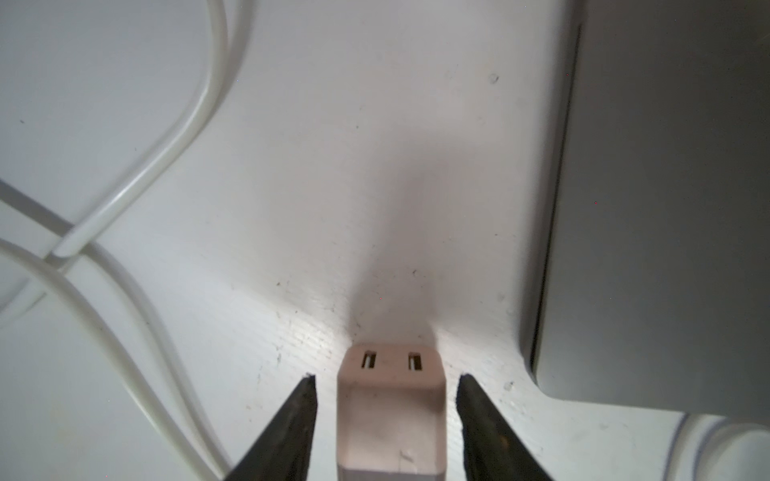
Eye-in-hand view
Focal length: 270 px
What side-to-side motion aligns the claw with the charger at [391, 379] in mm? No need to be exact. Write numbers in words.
Three millimetres right

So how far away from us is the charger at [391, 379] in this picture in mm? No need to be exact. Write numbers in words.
Ninety-seven millimetres

